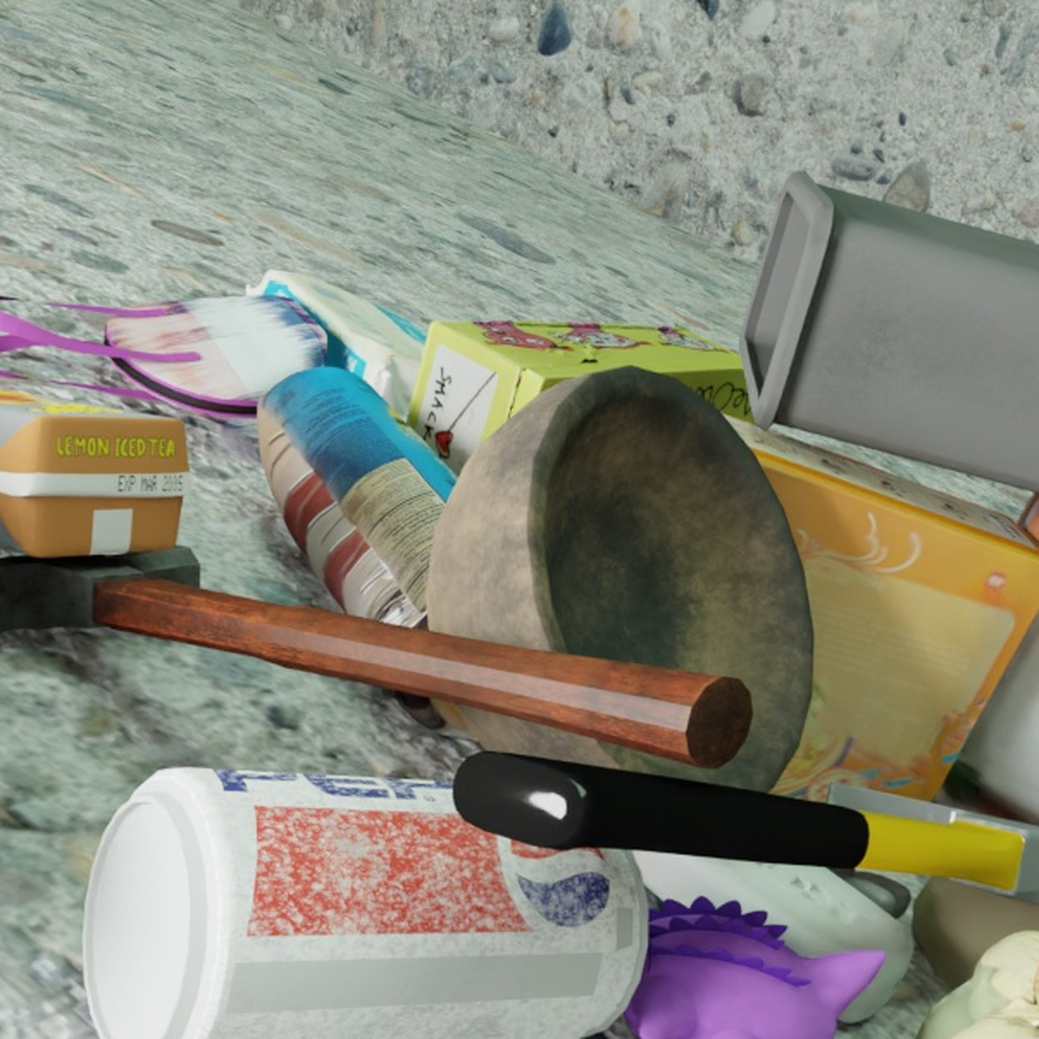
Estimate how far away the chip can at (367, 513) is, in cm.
69.6
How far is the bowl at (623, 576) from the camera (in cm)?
56.9
